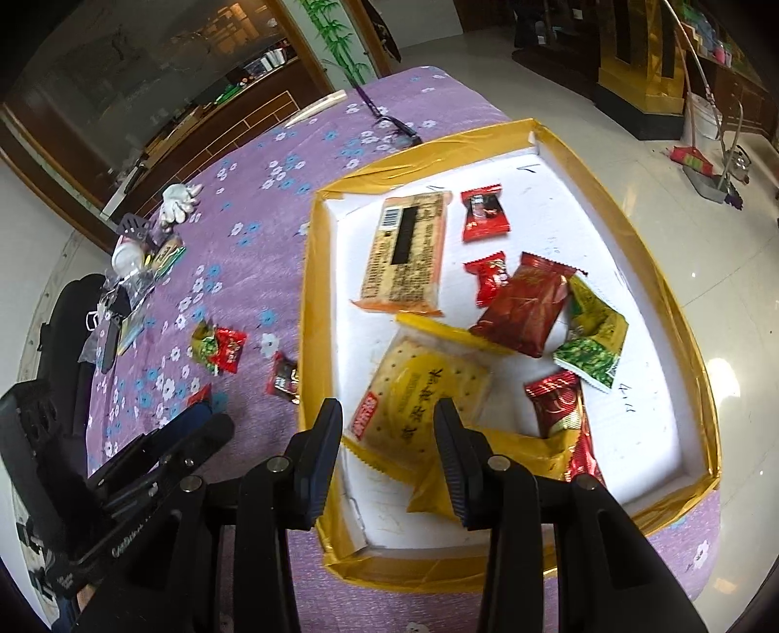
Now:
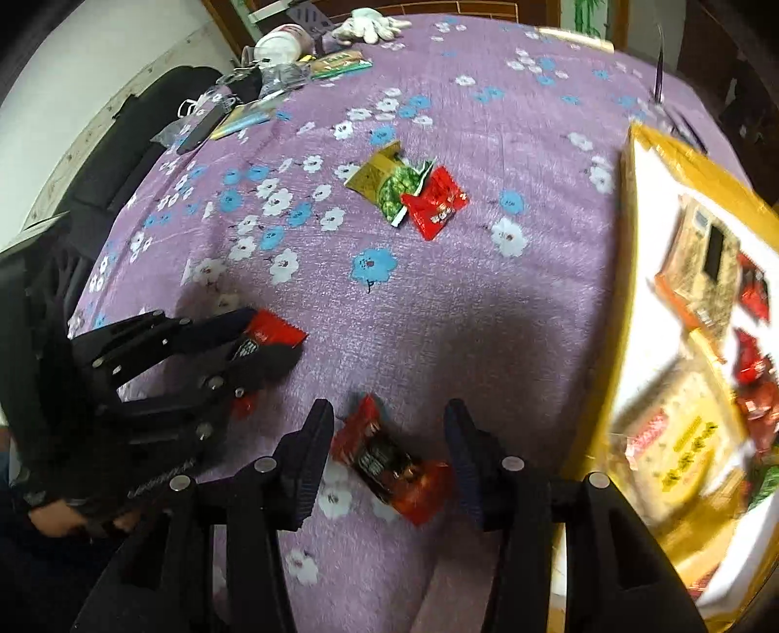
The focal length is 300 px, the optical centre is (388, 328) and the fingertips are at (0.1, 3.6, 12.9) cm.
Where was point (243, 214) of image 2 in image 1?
[156, 405]
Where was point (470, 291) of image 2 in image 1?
[259, 390]
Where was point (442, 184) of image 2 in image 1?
[222, 338]
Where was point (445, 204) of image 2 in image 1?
[229, 349]
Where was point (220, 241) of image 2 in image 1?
[151, 428]
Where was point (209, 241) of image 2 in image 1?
[145, 430]
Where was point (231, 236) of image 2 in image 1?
[155, 422]
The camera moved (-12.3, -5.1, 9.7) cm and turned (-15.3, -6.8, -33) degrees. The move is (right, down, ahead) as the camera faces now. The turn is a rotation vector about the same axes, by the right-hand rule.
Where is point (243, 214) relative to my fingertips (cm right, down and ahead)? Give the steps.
Match in image 1: (156, 405)
Lens distortion: too large to triangulate
Depth ~ 21.2 cm
Right of the camera ~ -11.8 cm
Down from the camera ~ -9.3 cm
Offset = (right, down, depth) - fingertips = (-11.8, -9.3, 21.2) - (0.1, 3.6, 12.9) = (-11.9, -12.9, 8.3) cm
Between the fingers? no
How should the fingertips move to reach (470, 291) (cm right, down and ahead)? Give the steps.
Match in image 1: (259, 390)
Lens distortion: too large to triangulate
Depth ~ 15.7 cm
Right of the camera = (x - centre x) * depth / focal length = (470 - 388) * 15.7 / 300 = 4.3 cm
Down from the camera = (y - centre y) * depth / focal length = (291 - 328) * 15.7 / 300 = -1.9 cm
Offset = (right, down, depth) - fingertips = (4.3, -1.9, 15.7) - (0.1, 3.6, 12.9) = (4.2, -5.5, 2.8) cm
Between the fingers? no
